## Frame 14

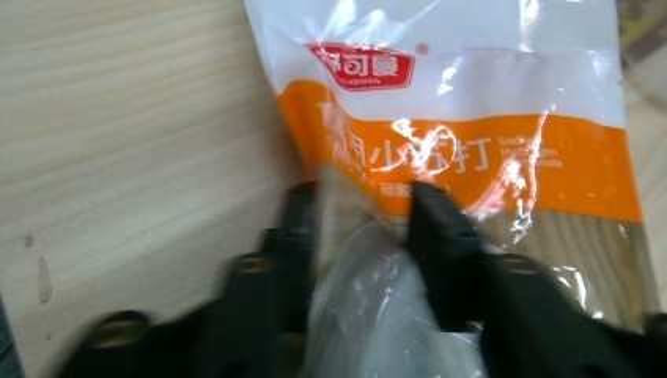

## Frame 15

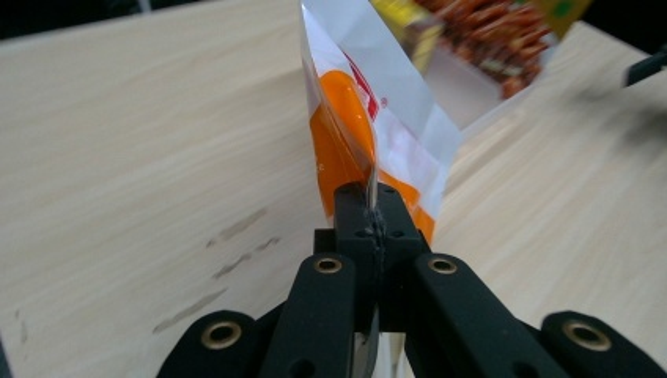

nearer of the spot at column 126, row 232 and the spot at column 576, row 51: The spot at column 126, row 232.
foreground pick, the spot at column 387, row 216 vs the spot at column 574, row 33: The spot at column 387, row 216.
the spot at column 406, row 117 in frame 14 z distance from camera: 11 cm.
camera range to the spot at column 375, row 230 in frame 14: 10 cm.
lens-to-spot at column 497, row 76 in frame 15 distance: 36 cm.
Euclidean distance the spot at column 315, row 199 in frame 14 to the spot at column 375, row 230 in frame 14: 2 cm.
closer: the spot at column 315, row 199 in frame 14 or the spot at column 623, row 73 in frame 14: The spot at column 315, row 199 in frame 14.
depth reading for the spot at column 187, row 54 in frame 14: 13 cm.
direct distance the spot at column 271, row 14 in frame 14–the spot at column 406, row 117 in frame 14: 6 cm.
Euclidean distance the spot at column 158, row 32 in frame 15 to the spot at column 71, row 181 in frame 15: 21 cm.
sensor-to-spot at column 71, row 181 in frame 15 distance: 25 cm.
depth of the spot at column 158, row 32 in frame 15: 38 cm.
